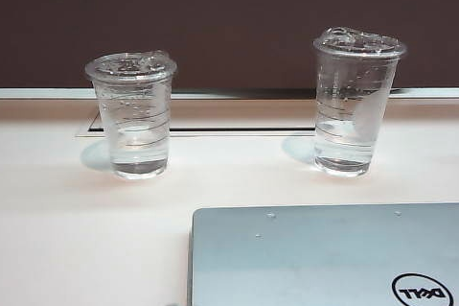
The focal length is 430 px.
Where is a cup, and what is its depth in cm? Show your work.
Position in the image: (132, 115)
Opposite edges: (127, 178), (131, 53)
Apparent span = √((131 − 127)² + (178 − 53)²) = 125 px
Real span ≈ 14.0 cm
Depth = focal length × real span ÷ apparent span = 430 × 14.0 ÷ 125 = 48.2 cm
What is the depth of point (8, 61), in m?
0.69
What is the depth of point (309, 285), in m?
0.31
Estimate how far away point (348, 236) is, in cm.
36.5
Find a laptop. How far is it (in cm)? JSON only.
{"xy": [361, 287], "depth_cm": 31.3}
